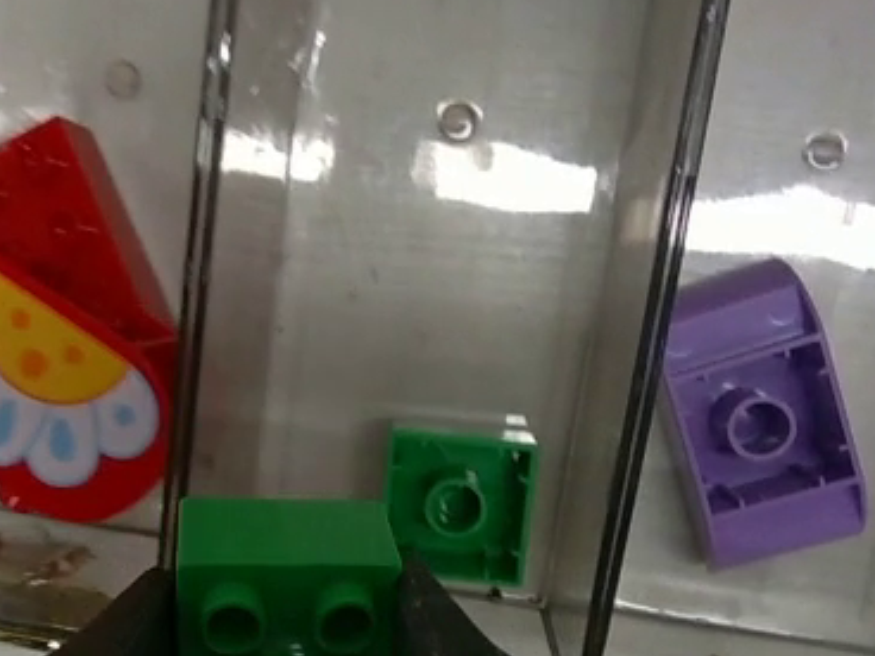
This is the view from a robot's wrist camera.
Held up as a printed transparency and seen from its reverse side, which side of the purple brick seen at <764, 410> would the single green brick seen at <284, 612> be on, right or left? right
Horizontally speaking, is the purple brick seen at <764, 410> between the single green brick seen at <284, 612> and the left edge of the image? no
